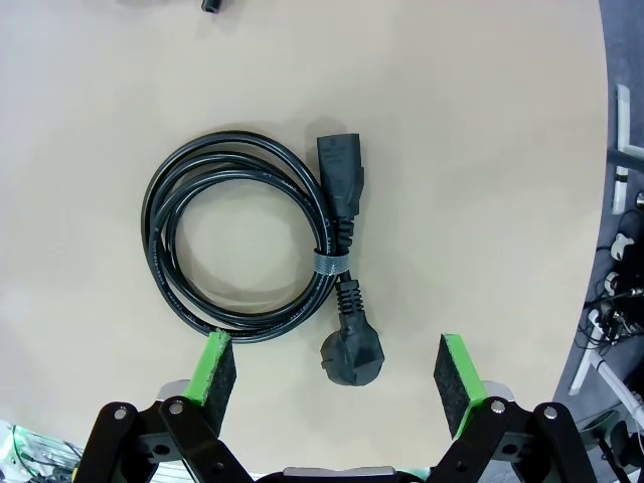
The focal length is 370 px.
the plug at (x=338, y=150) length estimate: 44 mm
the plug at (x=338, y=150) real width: 22 mm
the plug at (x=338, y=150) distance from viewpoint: 184 mm
